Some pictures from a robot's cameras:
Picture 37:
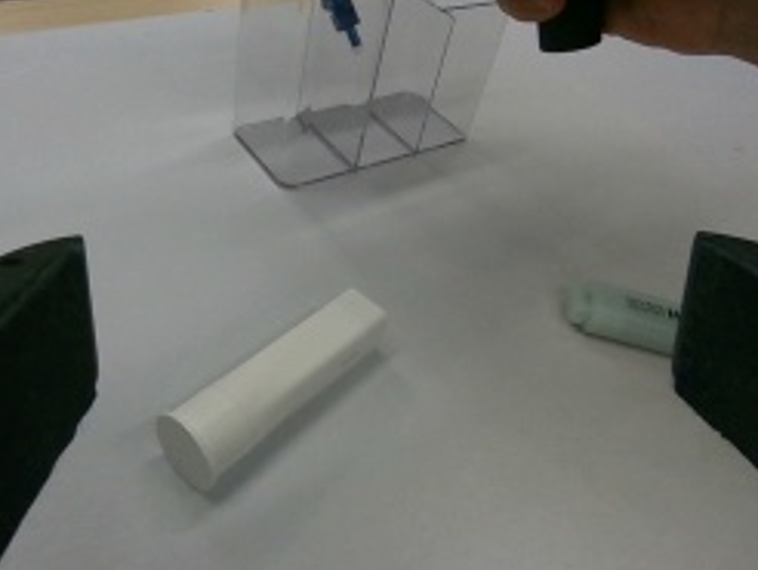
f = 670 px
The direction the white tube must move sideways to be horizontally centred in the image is right.
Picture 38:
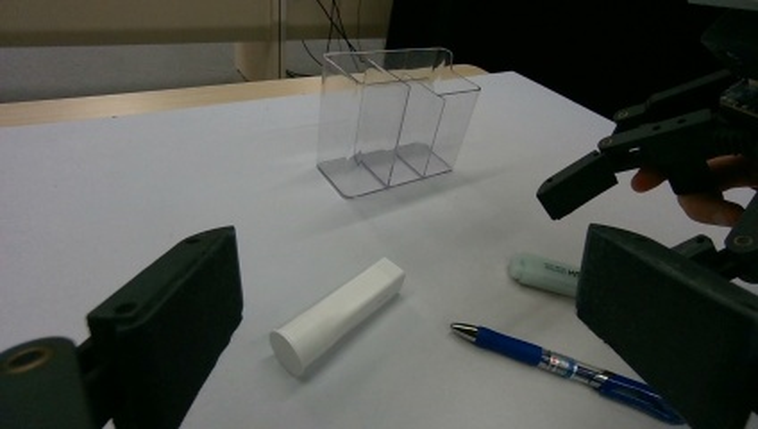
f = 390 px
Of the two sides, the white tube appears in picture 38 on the right.
